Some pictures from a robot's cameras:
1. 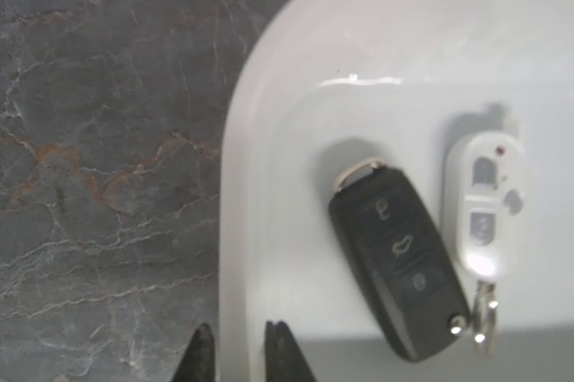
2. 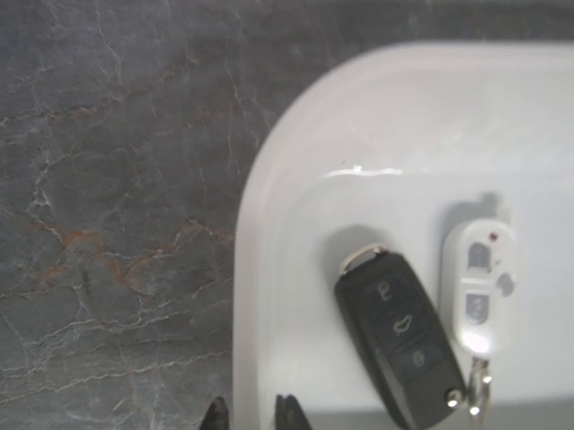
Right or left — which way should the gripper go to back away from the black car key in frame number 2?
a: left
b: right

a

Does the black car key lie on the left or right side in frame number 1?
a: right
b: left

a

